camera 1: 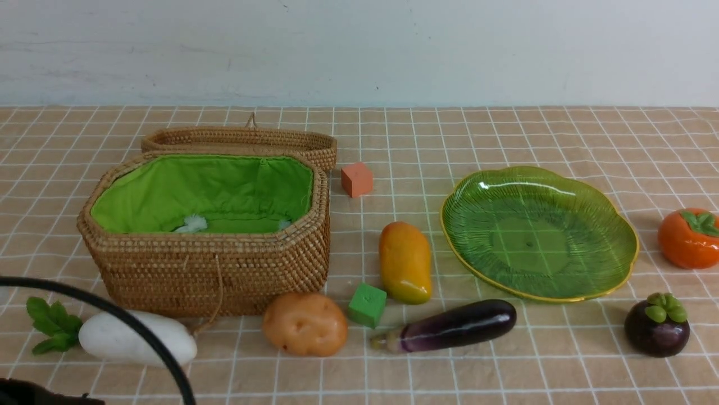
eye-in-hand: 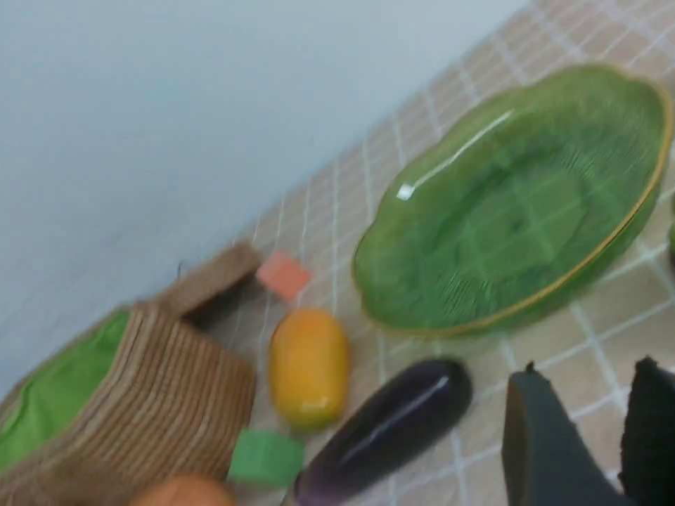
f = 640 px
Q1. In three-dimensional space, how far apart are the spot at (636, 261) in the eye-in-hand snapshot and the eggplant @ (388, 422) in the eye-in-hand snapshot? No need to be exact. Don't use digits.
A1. seventeen centimetres

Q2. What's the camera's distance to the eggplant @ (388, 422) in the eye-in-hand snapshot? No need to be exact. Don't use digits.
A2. thirty-six centimetres

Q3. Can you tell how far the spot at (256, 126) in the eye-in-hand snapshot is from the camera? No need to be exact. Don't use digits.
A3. eighty centimetres

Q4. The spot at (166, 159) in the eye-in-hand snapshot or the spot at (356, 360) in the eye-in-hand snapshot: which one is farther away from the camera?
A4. the spot at (166, 159) in the eye-in-hand snapshot

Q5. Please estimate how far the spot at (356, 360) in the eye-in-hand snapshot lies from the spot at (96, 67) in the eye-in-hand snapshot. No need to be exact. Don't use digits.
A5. forty-seven centimetres

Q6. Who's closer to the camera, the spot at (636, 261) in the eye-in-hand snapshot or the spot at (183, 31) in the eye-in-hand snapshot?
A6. the spot at (636, 261) in the eye-in-hand snapshot

